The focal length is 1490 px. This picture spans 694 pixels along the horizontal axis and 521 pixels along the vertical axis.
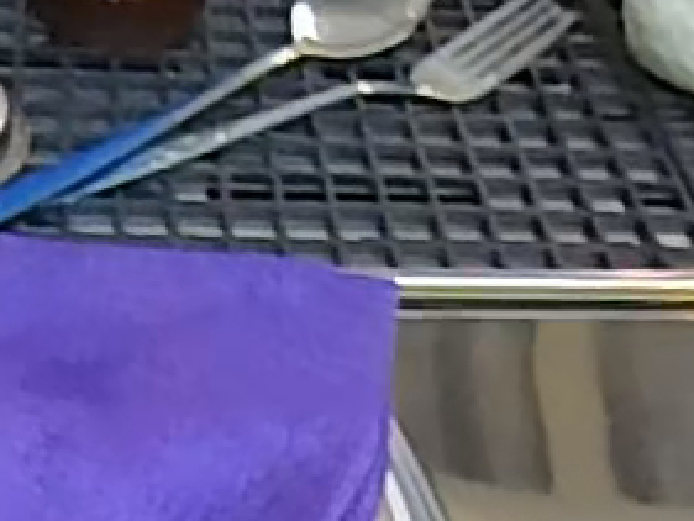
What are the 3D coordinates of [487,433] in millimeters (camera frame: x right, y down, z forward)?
(81, 101, 884)

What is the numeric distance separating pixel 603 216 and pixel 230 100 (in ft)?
0.385

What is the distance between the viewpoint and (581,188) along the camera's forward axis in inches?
17.97

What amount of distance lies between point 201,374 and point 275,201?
3.34 inches

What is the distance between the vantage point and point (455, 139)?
0.466 m

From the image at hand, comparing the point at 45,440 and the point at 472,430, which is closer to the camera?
the point at 45,440

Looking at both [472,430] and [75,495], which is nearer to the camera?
[75,495]

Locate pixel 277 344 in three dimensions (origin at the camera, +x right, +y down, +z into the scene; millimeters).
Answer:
(-17, 21, 369)

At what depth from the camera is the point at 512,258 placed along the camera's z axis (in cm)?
42.8

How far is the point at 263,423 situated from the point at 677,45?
0.212 metres

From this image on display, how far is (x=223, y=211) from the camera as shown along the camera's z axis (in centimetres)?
42.4

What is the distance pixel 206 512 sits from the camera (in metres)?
0.334

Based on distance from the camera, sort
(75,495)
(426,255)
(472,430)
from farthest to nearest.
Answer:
(472,430) > (426,255) > (75,495)

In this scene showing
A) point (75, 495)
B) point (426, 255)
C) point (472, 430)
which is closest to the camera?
point (75, 495)

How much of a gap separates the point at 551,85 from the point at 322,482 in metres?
0.211

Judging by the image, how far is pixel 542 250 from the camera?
0.432m

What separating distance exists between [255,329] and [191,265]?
0.028 meters

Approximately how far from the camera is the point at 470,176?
1.487 feet

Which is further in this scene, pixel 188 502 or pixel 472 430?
pixel 472 430

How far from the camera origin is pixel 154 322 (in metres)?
0.372

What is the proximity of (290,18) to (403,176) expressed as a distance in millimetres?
84

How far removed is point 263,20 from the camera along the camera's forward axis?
1.635ft

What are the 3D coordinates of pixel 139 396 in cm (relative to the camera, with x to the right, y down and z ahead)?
(-5.0, 3.2, 35.2)
